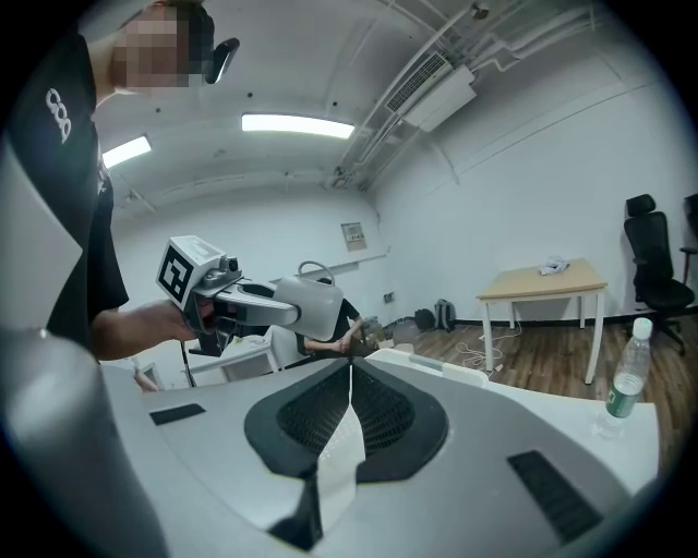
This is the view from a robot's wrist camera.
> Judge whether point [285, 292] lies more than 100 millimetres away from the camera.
yes
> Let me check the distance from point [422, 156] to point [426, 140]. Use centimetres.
26.9 centimetres
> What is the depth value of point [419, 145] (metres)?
2.100 metres
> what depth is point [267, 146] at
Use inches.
75.4 inches
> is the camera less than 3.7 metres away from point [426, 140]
yes
